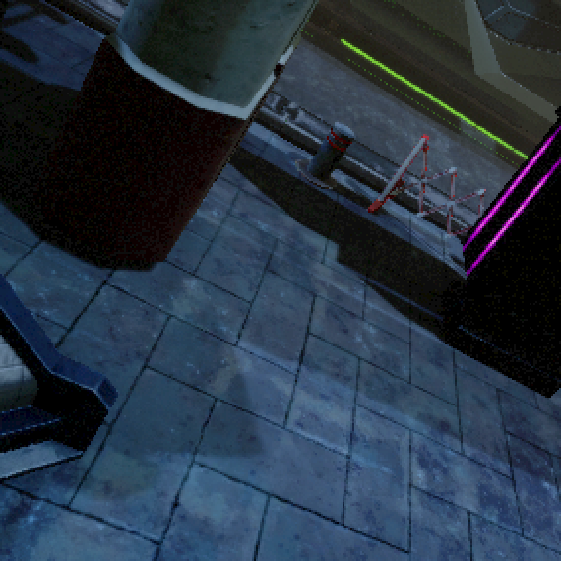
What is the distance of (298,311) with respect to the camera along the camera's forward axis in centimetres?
456

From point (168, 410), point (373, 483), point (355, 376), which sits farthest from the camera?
point (355, 376)

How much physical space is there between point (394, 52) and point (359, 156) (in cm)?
648

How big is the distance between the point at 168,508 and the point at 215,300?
140 centimetres

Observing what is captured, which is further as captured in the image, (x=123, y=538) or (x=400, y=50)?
(x=400, y=50)

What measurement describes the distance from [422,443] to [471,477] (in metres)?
0.39

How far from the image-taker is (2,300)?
278 cm

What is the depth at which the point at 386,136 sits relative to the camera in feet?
36.5

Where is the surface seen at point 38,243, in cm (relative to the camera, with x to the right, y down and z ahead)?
(-131, -26, 395)

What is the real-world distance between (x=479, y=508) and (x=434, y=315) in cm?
173

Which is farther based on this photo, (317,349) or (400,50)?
(400,50)

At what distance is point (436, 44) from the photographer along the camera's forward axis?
12500 millimetres

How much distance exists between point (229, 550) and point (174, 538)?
0.83 feet

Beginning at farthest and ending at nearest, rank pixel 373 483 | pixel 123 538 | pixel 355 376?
pixel 355 376 > pixel 373 483 > pixel 123 538

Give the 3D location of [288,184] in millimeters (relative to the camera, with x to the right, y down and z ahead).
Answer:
(101, -898, 5789)

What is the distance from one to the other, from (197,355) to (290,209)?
6.46 feet

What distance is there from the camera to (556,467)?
464 centimetres

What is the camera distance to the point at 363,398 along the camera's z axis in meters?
4.24

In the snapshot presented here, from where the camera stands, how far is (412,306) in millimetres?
5297

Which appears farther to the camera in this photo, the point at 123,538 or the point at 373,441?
the point at 373,441

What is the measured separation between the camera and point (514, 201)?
182 inches

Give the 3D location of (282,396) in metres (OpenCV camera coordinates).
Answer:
(0.06, 0.65, 3.95)

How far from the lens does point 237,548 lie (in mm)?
3190
